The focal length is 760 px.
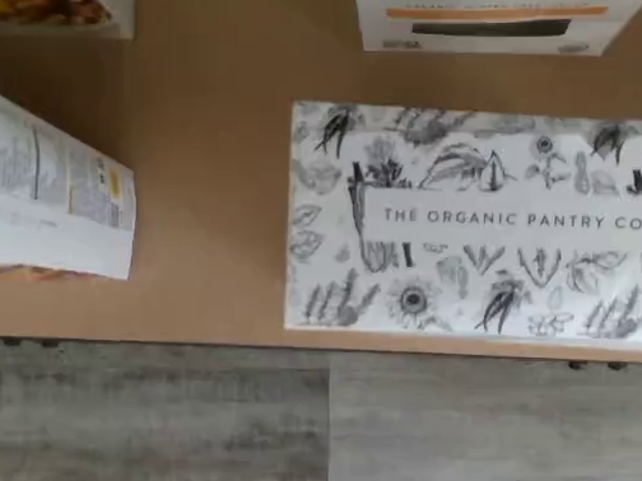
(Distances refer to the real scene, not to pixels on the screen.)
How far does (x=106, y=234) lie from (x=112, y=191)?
0.022 metres

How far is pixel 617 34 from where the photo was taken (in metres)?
0.394

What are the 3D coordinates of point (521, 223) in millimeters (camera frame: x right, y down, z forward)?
(53, -4, 202)

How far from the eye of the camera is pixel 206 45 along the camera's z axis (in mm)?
408

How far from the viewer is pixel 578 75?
1.287 feet

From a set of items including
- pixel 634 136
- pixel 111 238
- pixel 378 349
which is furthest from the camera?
pixel 378 349

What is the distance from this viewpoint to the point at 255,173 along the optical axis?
0.400 m

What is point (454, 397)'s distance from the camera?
45.6 cm

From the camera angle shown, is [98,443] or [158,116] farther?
[98,443]

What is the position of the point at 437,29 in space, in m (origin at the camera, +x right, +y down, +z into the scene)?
(0.054, -0.098, 0.361)

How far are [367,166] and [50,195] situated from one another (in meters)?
0.143

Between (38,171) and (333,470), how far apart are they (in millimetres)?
262

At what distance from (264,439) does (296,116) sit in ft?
0.959

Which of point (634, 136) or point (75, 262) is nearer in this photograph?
point (634, 136)

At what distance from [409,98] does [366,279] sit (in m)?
0.209

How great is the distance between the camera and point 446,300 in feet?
0.675

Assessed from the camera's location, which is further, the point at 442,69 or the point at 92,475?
the point at 92,475

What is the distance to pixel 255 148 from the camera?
0.401 meters

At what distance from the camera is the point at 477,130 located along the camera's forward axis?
0.207 m

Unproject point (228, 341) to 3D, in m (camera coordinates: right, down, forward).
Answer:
(-0.048, 0.052, 0.397)

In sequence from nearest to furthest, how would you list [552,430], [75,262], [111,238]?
1. [75,262]
2. [111,238]
3. [552,430]

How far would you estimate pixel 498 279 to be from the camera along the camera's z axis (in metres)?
0.204

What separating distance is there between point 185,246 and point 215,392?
112 mm
